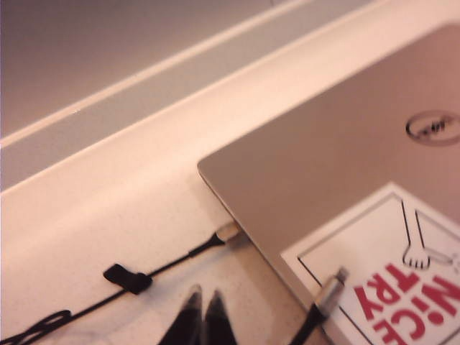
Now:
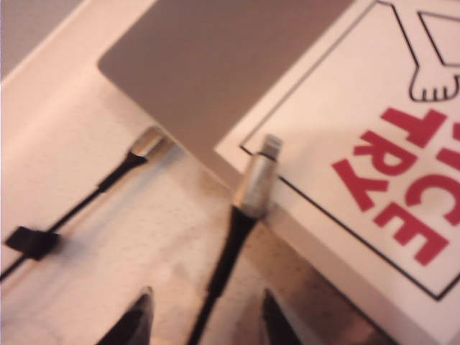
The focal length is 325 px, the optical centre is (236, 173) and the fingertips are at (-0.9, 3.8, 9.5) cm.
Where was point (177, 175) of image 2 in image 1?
[242, 259]
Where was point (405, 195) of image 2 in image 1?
[391, 317]
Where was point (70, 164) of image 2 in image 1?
[159, 226]
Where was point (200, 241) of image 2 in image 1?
[254, 311]
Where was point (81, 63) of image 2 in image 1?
[173, 150]
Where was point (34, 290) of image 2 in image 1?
[123, 316]
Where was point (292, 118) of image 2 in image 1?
[333, 250]
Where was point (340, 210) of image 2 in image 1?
[355, 317]
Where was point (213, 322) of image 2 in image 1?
out of view
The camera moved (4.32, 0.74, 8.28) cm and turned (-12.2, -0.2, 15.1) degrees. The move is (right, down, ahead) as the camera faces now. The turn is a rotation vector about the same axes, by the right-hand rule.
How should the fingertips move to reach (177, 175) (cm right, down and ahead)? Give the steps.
In image 1: (242, 259)
Lens distortion: small
Without the rotation = (242, 259) rotated by (12.2, 0.2, -15.1) degrees = (256, 184)
Disparity in x = 256 - 177 = 79 px
Pixels from centre = 256 - 236 = 20 px
Depth = (focal length * move right - pixels from centre * move ahead) / disparity = (325 * 4.32 - 20 * 8.28) / 79 = (1404 - 165.6) / 79 = 1238.4 / 79 = 15.7 cm
Right of the camera = (x - centre x) * depth / focal length = (177 - 236) * 15.7 / 325 = -2.9 cm
Down from the camera = (y - centre y) * depth / focal length = (175 - 173) * 15.7 / 325 = 0.1 cm
Offset = (right, down, depth) - fingertips = (-2.9, 0.1, 15.7) - (-0.9, 3.8, 9.5) = (-2.0, -3.7, 6.2) cm
Between the fingers? no
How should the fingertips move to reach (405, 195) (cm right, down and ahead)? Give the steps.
In image 1: (391, 317)
Lens distortion: small
Without the rotation = (391, 317) rotated by (12.2, 0.2, -15.1) degrees = (406, 199)
Disparity in y = 199 - 195 = 4 px, too small to triangulate
Depth by eye: about 8.7 cm
Right of the camera = (x - centre x) * depth / focal length = (405 - 236) * 8.7 / 325 = 4.5 cm
Down from the camera = (y - centre y) * depth / focal length = (195 - 173) * 8.7 / 325 = 0.6 cm
Offset = (right, down, depth) - fingertips = (4.5, 0.6, 8.7) - (-0.9, 3.8, 9.5) = (5.4, -3.2, -0.8) cm
Between the fingers? no
